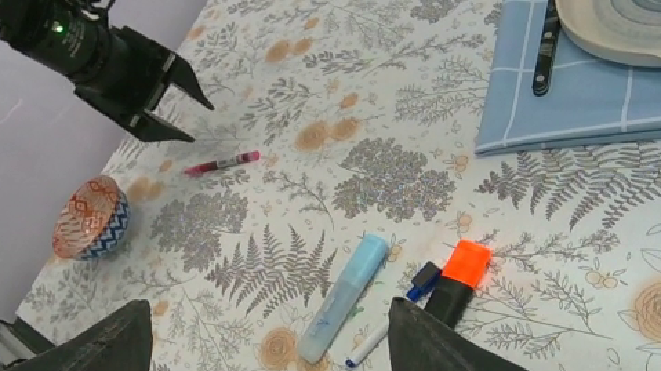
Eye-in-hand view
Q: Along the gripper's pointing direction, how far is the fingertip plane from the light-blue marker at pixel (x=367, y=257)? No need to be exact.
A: 8 inches.
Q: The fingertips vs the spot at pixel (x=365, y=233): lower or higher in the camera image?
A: Lower.
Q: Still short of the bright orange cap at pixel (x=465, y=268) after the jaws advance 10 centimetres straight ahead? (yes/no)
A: Yes.
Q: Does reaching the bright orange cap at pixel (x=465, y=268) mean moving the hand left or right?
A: Right.
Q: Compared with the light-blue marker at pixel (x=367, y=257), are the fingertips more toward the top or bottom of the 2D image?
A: Bottom.
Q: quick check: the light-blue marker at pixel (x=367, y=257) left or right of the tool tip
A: Right.
